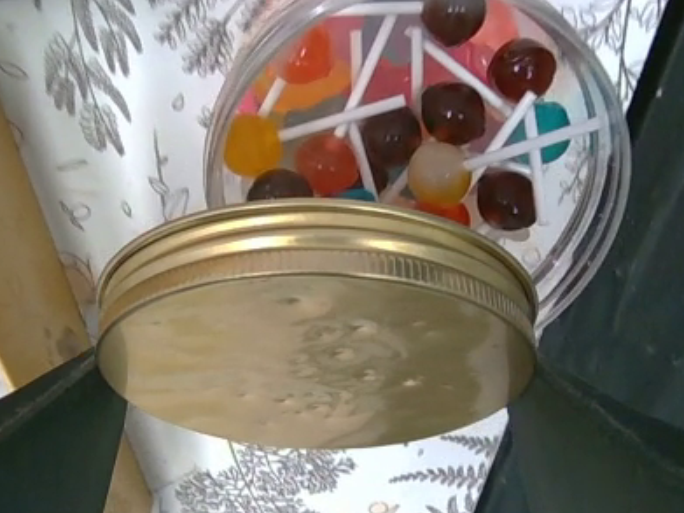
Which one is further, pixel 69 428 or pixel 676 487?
pixel 69 428

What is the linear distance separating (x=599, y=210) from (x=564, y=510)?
0.344ft

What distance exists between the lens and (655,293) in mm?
226

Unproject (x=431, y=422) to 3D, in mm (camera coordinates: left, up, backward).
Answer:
(-19, -36, -147)

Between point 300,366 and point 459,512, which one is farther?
point 459,512

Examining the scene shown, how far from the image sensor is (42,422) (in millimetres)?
102

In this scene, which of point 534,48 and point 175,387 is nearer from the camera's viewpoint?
point 175,387

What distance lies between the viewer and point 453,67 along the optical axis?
174mm

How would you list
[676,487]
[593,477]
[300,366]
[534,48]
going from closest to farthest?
[676,487] < [593,477] < [300,366] < [534,48]

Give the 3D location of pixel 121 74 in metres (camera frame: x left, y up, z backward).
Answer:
(0.058, 0.048, -0.179)

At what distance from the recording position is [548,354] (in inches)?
9.26

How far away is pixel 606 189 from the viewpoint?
191 mm

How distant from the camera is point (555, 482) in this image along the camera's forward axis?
0.116 meters

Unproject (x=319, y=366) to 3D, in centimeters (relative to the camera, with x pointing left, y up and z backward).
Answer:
(0.4, -2.0, -12.5)

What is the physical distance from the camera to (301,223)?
0.107m

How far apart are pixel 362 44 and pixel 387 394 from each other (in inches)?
3.41

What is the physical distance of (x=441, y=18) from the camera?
6.60 inches

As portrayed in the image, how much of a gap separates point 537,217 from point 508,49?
50 mm

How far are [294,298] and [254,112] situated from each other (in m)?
0.080

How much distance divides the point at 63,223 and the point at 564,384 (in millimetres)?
148

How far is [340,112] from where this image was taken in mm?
175

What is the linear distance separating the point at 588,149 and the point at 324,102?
7.3cm

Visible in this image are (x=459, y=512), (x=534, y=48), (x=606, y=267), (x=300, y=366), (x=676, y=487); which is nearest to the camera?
(x=676, y=487)
